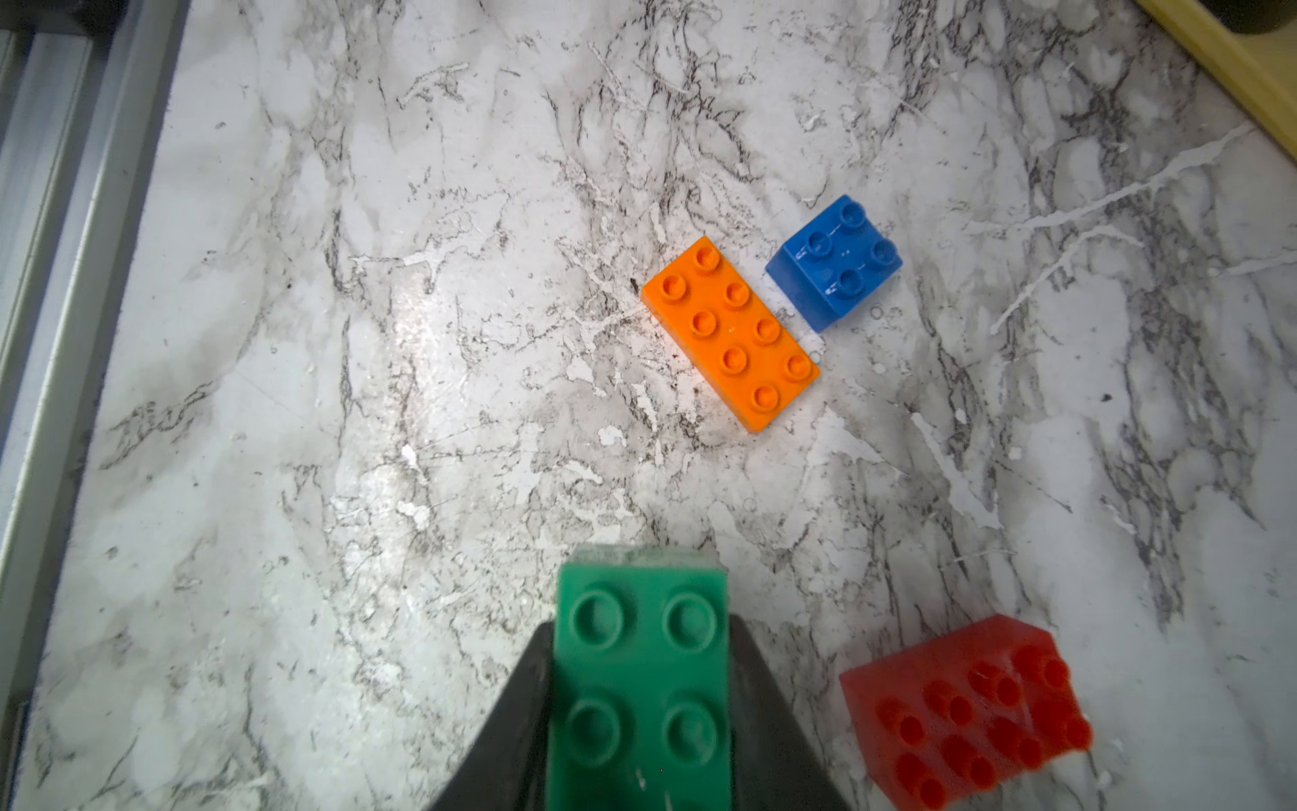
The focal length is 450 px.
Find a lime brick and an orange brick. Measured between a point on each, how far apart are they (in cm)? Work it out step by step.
Lime brick: at (642, 623), depth ~ 7.8 cm
Orange brick: at (740, 347), depth ~ 15.1 cm
Gap across the image ~ 6.2 cm
Depth gap = 15.1 - 7.8 = 7.3 cm
Straight-line distance = sqrt(gap across the image**2 + depth gap**2) = sqrt(6.2**2 + 7.3**2) = 9.6 cm
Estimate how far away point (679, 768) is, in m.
0.075
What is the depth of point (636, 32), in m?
0.182
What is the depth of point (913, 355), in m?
0.167
